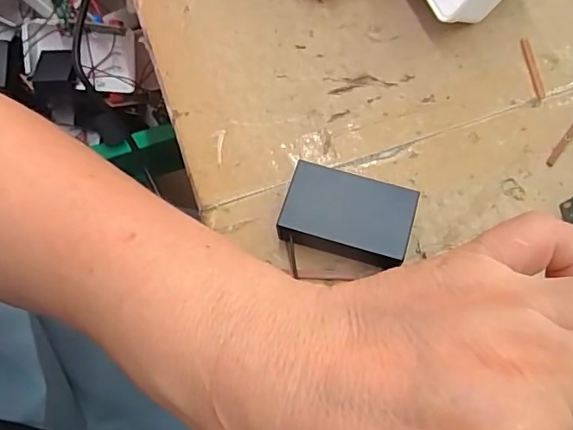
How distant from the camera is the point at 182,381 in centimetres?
13.5

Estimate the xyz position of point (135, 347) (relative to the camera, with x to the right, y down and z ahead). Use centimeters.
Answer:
(-4.2, 3.7, 14.3)

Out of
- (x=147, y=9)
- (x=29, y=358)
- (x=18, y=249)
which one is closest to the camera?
(x=18, y=249)

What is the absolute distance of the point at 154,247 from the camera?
0.156 meters

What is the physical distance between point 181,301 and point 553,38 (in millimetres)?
204

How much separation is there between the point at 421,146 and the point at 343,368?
0.398 ft

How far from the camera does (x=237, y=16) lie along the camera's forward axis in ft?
0.787

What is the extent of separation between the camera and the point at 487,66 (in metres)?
0.223

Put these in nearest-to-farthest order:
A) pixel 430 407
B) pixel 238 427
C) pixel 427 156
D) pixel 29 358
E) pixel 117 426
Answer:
pixel 430 407 → pixel 238 427 → pixel 427 156 → pixel 29 358 → pixel 117 426

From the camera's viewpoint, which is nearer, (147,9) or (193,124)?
(193,124)

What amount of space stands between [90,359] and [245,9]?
258mm

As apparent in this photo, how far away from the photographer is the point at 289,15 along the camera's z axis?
240 mm

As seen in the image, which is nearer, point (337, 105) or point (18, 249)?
point (18, 249)

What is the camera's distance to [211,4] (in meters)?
0.242

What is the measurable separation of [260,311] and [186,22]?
0.159 metres

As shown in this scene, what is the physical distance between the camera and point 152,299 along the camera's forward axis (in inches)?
5.65

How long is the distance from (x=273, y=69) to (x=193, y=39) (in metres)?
0.041

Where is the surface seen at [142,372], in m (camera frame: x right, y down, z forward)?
(-0.040, 0.044, 0.142)

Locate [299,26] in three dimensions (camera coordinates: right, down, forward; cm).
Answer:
(0.6, -8.8, 23.6)

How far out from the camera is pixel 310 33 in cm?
23.4

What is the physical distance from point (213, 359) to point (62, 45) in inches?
16.29

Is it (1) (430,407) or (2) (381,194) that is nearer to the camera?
(1) (430,407)

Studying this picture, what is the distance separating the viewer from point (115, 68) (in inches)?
19.22
